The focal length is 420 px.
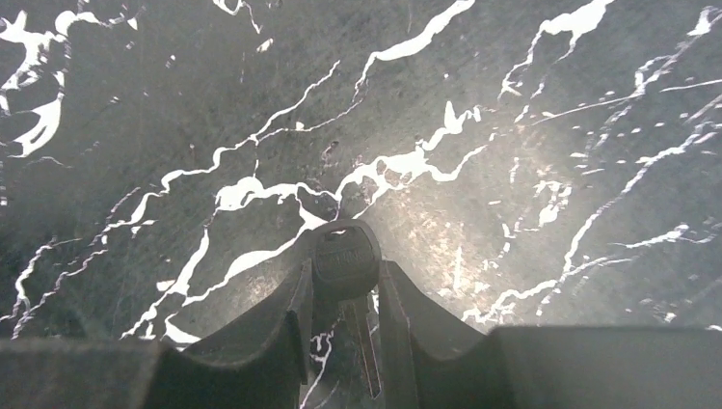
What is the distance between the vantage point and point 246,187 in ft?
0.575

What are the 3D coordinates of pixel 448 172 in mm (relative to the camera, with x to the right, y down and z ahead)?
(37, -14, 178)

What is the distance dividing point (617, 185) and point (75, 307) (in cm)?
23.6

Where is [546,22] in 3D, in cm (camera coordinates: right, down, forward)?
(7.9, -7.8, 18.1)

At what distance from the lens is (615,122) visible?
181 mm

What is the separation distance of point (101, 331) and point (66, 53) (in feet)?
0.388

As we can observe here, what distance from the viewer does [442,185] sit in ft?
0.583

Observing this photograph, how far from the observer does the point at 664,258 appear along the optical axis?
180 mm

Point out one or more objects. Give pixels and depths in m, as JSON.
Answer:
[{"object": "key", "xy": [347, 255], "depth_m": 0.148}]

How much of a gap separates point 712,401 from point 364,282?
0.390 ft

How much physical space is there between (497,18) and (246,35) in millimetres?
107

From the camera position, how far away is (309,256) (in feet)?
0.489

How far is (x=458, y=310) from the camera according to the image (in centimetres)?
17.7

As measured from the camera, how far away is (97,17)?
6.89 inches

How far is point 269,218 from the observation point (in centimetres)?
17.5
